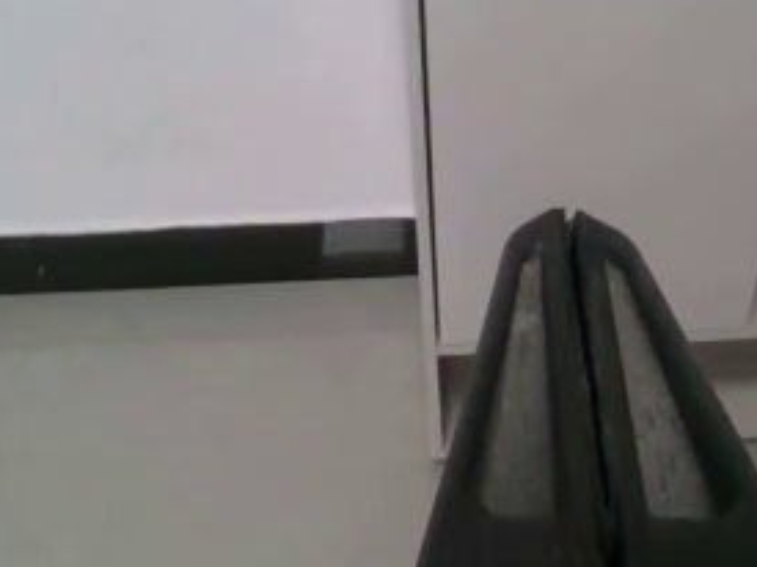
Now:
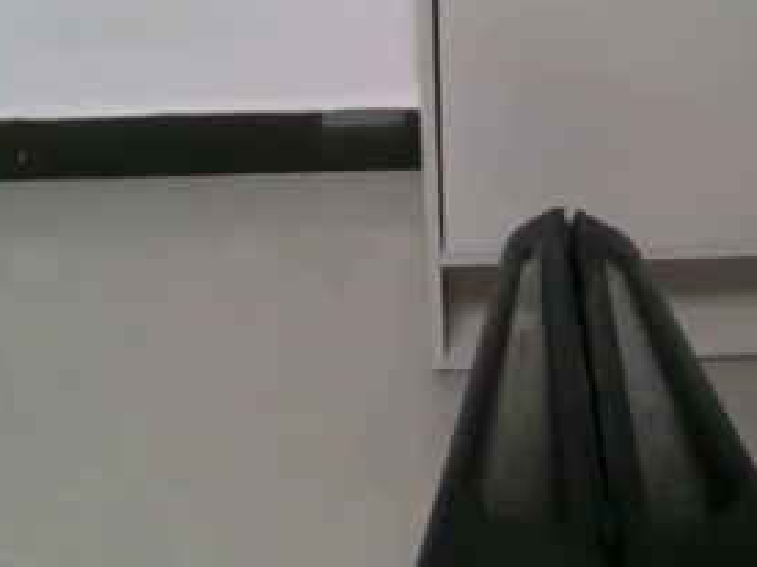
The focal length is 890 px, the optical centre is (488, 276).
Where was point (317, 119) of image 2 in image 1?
[319, 230]
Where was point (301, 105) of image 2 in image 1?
[303, 217]
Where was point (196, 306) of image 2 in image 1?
[204, 407]
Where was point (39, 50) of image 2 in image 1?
[62, 171]
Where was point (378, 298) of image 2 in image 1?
[378, 395]
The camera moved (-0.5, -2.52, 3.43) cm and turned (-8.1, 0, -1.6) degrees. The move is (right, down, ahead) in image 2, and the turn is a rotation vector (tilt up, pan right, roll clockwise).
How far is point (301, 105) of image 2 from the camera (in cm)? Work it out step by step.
In image 1: (303, 217)
Lens distortion: small
Without the rotation = (303, 217) rotated by (8.1, 0, 1.6) degrees = (303, 83)
Parallax in y = 83 - 105 = -22 px
Pixels from centre = 83 - 276 = -193 px
Depth = (focal length · move down - pixels from centre · move ahead) / parallax = (890 · (-2.52) - (-193) · 3.43) / (-22) = (-2242.8 - (-661.99)) / (-22) = -1580.81 / (-22) = 71.9 cm
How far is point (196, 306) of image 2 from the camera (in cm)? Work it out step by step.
In image 1: (204, 407)
Lens distortion: small
Without the rotation = (204, 407) rotated by (8.1, 0, 1.6) degrees = (205, 272)
Parallax in y = 272 - 306 = -34 px
Pixels from centre = 272 - 276 = -4 px
Depth = (focal length · move down - pixels from centre · move ahead) / parallax = (890 · (-2.52) - (-4) · 3.43) / (-34) = (-2242.8 - (-13.72)) / (-34) = -2229.08 / (-34) = 65.6 cm
